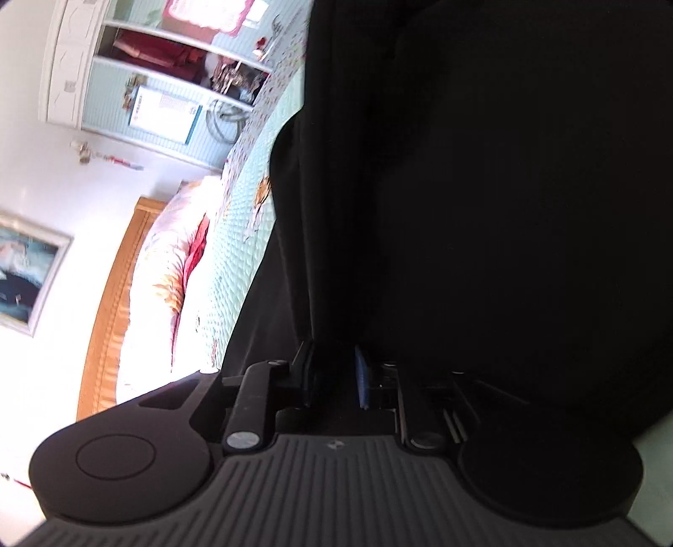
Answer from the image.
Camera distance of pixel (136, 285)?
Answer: 1.22 m.
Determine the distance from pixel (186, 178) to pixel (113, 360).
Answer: 1.69 m.
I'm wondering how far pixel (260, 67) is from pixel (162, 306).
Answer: 1.83 m.
